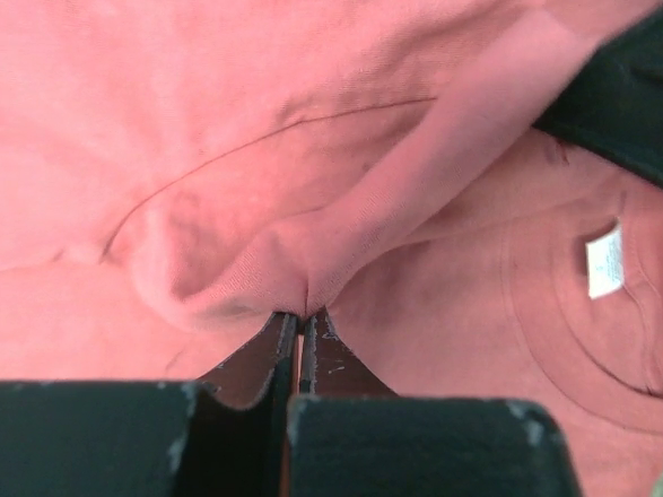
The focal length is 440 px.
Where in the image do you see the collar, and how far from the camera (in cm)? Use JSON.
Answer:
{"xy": [554, 341], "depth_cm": 20.5}

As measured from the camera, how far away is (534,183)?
179 millimetres

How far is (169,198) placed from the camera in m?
0.161

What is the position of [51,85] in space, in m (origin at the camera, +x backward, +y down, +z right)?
(-0.147, -0.055, -0.095)

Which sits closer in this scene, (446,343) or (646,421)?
(446,343)

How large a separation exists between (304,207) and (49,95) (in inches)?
3.76

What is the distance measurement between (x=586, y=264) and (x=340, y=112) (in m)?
0.131

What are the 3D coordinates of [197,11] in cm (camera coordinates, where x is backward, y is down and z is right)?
(-15.1, -8.1, -4.6)

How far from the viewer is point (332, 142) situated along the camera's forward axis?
16.8 cm

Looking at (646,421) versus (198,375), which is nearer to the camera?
(198,375)

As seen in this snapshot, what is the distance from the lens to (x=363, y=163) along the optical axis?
0.565ft

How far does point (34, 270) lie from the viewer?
0.520 feet

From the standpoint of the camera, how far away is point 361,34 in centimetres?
16.3

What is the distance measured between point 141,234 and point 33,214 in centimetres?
3.8

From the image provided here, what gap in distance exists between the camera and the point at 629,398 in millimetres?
219

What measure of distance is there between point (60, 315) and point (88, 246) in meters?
0.029

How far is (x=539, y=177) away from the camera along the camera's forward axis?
0.178m

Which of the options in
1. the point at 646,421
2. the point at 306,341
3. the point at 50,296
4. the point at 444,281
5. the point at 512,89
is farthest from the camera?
the point at 646,421
